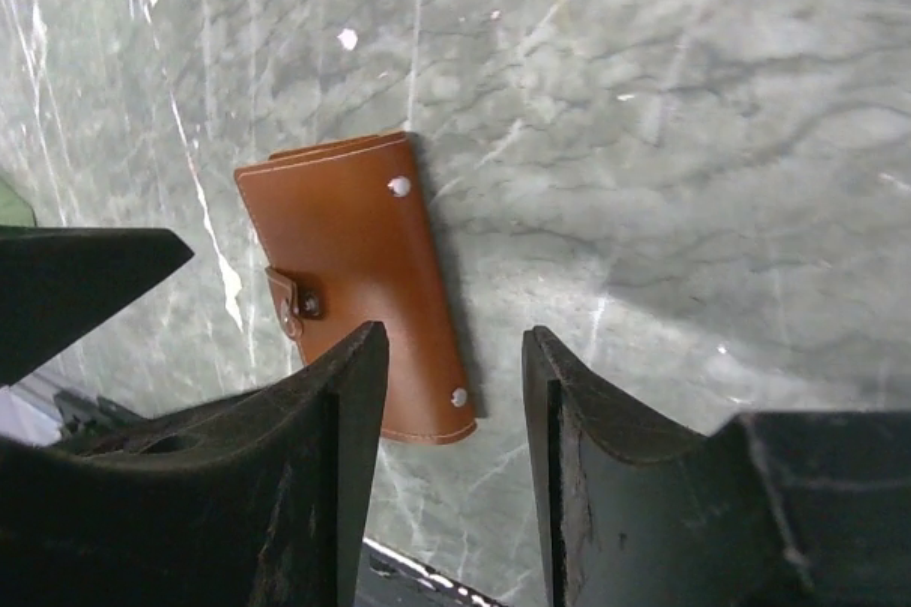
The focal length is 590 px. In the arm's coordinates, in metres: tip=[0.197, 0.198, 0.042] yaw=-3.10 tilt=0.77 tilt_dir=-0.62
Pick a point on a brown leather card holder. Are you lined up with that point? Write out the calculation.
Brown leather card holder: at (337, 209)
Spot straight below the gripper: (536, 283)
Gap right in the picture ~ -0.061 m
Gap up in the picture ~ 0.015 m
Picture right, in the arm's axes = (cos(yaw), sin(yaw)) = (cos(-3.10), sin(-3.10)) = (-0.999, -0.042)
Picture up, in the arm's axes = (-sin(yaw), cos(yaw)) = (0.042, -0.999)
Move = gap right * picture right + gap up * picture up = -0.061 * (-0.999, -0.042) + 0.015 * (0.042, -0.999) = (0.062, -0.012) m
Goal = tip + move = (0.197, 0.198) + (0.062, -0.012) = (0.259, 0.186) m
Distance to move = sqrt(0.062**2 + (-0.012)**2) = 0.063 m
Lined up (within 0.02 m)? 0.063 >= 0.02, so no
